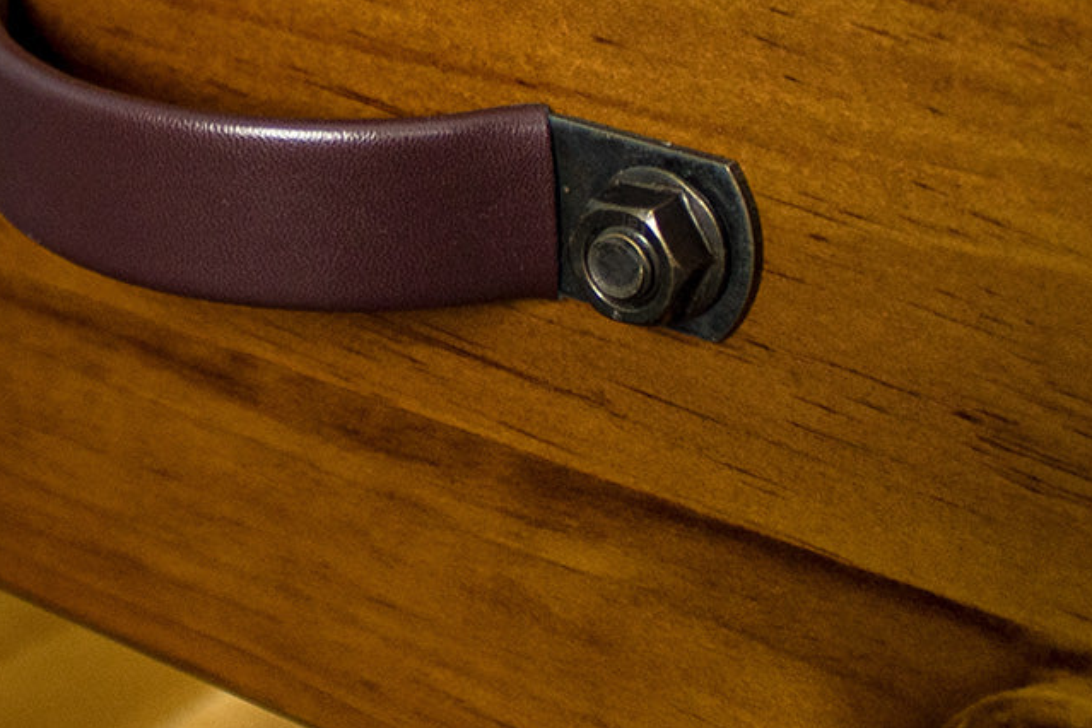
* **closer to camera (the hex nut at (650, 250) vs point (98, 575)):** the hex nut at (650, 250)
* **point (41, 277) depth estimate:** 18.9 in
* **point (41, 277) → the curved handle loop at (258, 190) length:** 2.6 in
